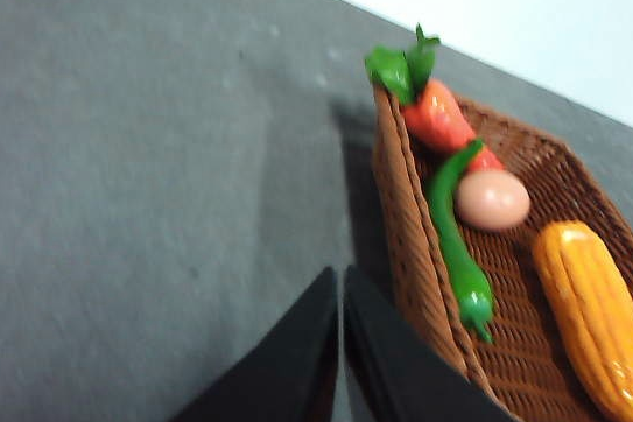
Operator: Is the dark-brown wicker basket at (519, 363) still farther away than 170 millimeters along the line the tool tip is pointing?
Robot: no
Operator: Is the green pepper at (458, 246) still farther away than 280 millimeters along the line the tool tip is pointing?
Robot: no
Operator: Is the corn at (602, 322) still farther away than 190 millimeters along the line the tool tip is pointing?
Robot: no
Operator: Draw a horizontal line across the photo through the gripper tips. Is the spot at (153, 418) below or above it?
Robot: below
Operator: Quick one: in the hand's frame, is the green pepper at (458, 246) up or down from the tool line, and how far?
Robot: down: 83 millimeters
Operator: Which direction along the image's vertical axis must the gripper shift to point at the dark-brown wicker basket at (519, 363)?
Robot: down
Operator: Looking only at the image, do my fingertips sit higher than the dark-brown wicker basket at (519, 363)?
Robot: yes
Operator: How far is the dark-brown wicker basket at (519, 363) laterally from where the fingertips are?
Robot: right: 99 millimeters
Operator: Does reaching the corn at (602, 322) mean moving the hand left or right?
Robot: right
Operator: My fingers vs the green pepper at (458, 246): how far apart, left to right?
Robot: right: 66 millimeters
